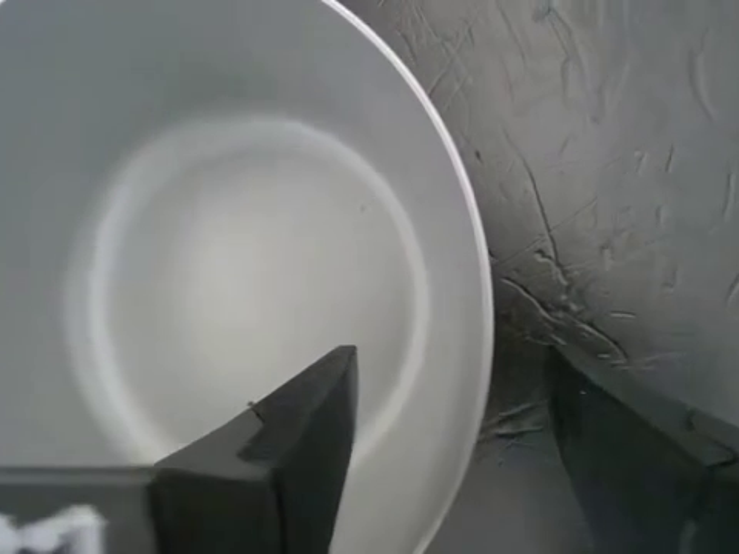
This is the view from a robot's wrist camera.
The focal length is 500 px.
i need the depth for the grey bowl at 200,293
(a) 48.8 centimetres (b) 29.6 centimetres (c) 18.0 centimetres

c

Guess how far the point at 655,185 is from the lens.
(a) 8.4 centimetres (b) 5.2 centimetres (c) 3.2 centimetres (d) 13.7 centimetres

d

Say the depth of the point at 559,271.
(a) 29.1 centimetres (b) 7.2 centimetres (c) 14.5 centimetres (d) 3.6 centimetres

c

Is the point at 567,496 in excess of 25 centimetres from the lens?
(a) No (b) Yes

a

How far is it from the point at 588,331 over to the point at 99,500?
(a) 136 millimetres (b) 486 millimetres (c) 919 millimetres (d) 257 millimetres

a

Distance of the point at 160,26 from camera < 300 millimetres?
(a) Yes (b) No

a

